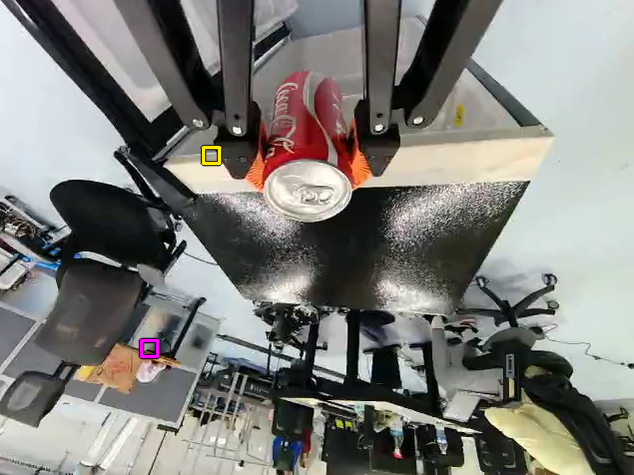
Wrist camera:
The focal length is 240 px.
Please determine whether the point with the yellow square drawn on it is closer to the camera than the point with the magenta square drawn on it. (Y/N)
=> Y
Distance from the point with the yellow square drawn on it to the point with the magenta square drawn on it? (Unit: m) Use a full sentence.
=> The distance separating the point with the magenta square drawn on it and the point with the yellow square drawn on it is roughly 3.4 metres.
